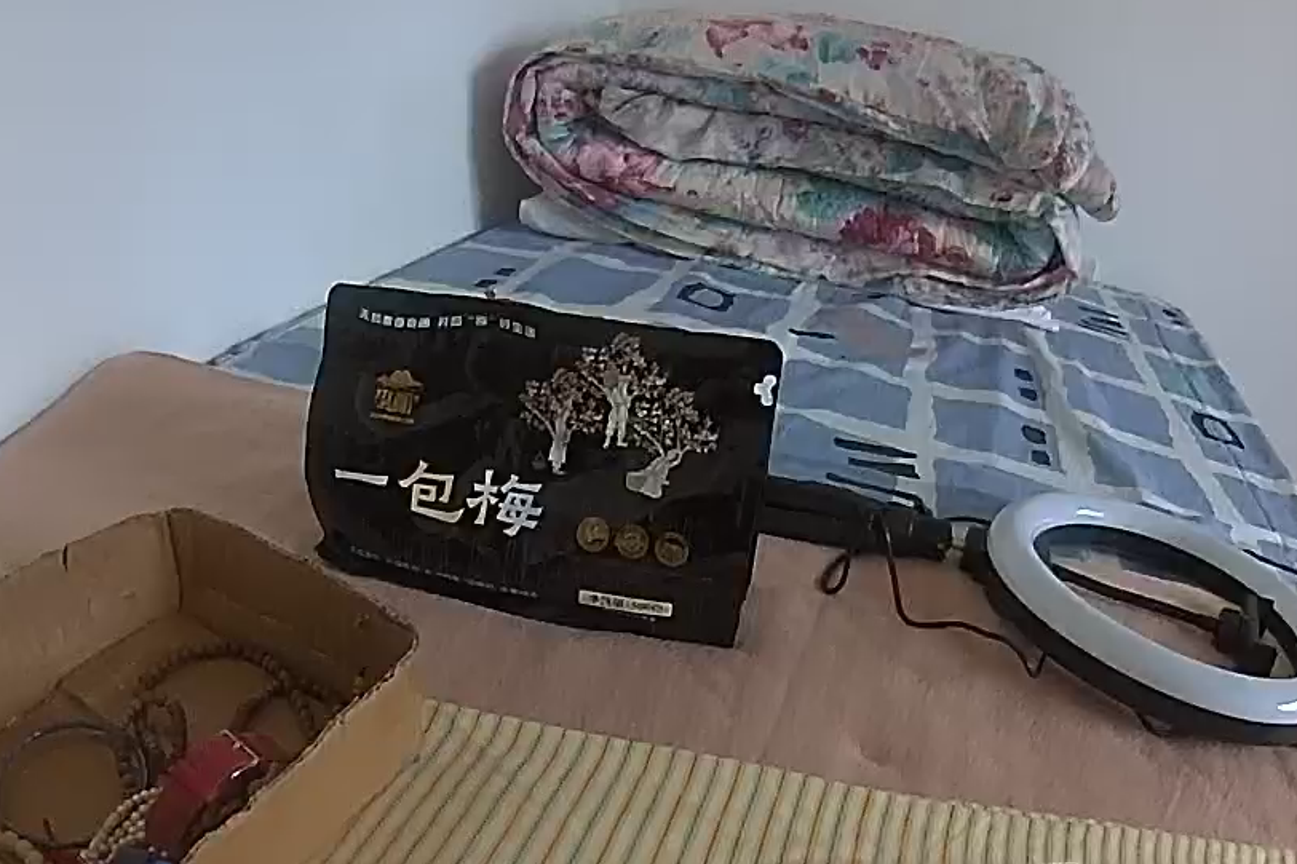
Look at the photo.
Question: To crop away whatever lies beyond the red watch, on the side opposite the black snack pouch, which edge of the image would you trim, left or right?
Answer: left

Question: After releasing the black snack pouch, which way in the camera image should the wrist move to get to the red watch, left or right?
Answer: left

Question: If a torch held at the camera lights two identical objects, which ends up lit more strongly, the black snack pouch or the red watch?
Answer: the red watch

Question: Dragging both straight at the camera, does the red watch reach it after the black snack pouch?
Answer: no

Question: Treating the image as a 2D array with row 0 at the bottom, is the red watch in a lower-numbered row than the black snack pouch?
Answer: yes

